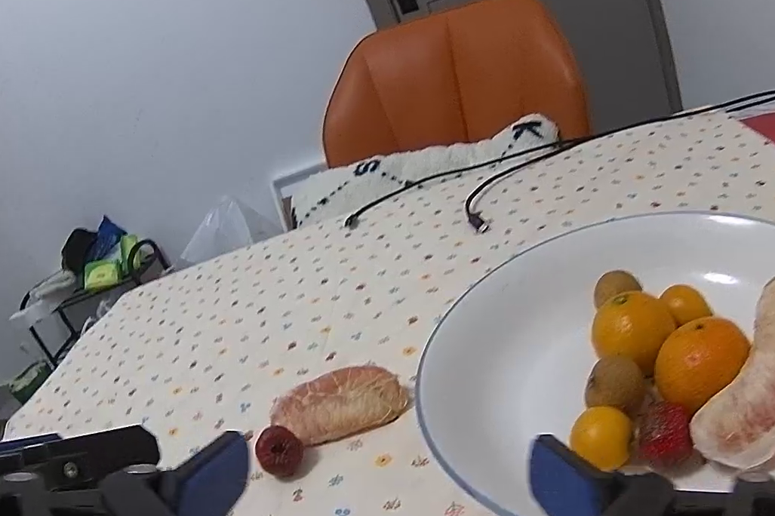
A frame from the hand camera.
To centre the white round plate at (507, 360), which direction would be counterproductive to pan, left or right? left
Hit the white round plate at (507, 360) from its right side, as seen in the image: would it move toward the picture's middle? yes
